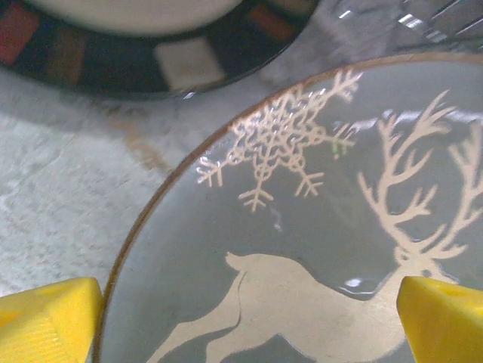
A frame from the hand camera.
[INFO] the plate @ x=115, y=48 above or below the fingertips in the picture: Above
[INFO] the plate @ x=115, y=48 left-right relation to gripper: Left
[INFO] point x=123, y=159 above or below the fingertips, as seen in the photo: Above
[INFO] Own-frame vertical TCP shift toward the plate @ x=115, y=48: Up
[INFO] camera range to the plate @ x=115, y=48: 13.1 centimeters
